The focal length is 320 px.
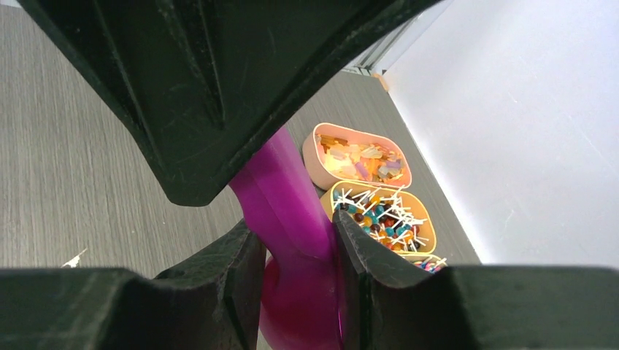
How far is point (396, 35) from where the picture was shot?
72.0cm

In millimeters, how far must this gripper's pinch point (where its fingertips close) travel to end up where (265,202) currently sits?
52

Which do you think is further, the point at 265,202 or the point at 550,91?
the point at 550,91

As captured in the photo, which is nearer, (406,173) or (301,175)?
(301,175)

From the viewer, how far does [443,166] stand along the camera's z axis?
0.66 m

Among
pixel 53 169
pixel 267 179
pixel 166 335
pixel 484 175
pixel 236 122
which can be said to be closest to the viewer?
pixel 166 335

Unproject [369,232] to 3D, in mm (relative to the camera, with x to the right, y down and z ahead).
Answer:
(92, 76, 451)

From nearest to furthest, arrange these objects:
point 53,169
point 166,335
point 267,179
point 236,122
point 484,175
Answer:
point 166,335 → point 236,122 → point 267,179 → point 53,169 → point 484,175

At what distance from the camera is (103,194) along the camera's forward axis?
314mm

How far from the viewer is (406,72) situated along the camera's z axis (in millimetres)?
724

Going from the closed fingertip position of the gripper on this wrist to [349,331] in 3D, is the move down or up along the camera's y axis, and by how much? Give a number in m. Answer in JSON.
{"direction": "down", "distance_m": 0.027}

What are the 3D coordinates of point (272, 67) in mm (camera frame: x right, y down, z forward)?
(-6, -22, 62)

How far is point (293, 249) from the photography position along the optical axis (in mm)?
110

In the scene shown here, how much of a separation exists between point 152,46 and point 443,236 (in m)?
0.58

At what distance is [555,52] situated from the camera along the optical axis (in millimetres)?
501

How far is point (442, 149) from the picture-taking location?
663 millimetres

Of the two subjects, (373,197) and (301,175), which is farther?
(373,197)

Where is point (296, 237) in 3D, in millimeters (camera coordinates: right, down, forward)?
(-3, 20, 107)

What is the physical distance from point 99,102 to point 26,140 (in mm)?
84

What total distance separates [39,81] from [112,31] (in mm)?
381

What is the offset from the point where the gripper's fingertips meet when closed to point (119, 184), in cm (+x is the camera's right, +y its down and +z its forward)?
(-19.1, -1.3, 17.8)

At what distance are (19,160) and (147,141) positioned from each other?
12.23 inches

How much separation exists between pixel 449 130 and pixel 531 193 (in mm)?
192

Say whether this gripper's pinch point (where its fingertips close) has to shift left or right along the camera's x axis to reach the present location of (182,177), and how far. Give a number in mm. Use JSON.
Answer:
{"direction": "left", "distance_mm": 31}

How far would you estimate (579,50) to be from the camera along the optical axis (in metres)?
0.48

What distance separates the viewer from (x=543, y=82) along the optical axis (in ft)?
1.69

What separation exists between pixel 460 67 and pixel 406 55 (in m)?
0.14
